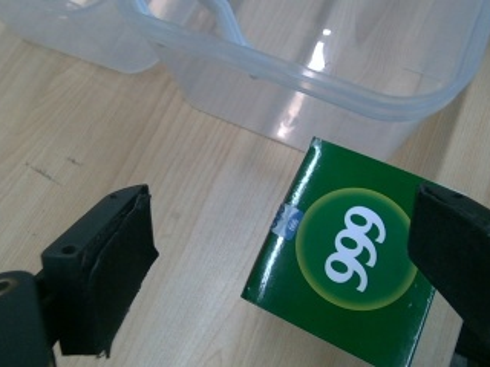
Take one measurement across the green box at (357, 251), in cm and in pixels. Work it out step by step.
Physical span ≈ 8.2 cm
Edge pixels: (321, 337), (394, 168)
Span in the image = √((394 - 321)² + (337 - 168)²) = 184 px
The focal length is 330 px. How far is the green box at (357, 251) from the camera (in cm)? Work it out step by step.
Distance from the camera = focal length × physical span / span in the image = 330 × 8.2 / 184 = 14.7 cm
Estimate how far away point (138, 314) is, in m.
0.225
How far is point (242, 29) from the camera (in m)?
0.281
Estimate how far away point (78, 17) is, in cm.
21.6
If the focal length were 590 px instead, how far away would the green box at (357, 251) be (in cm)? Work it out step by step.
Distance from the camera = focal length × physical span / span in the image = 590 × 8.2 / 184 = 26.3 cm
